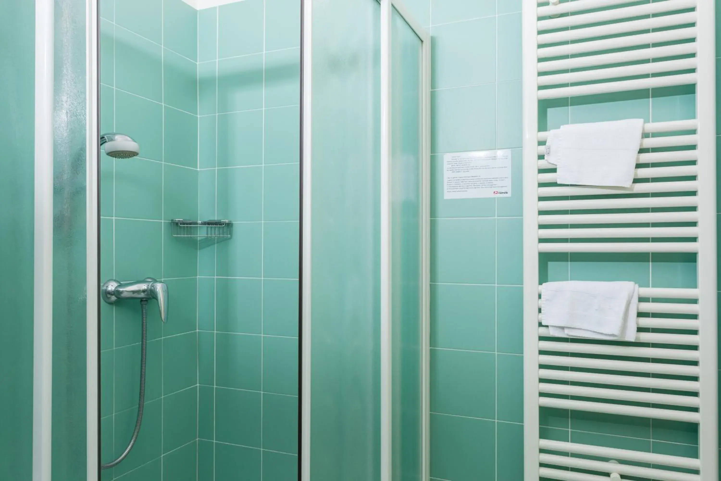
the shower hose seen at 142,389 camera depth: 6.5 feet
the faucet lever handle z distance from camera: 6.4 feet
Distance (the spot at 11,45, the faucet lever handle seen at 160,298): 3.4 feet
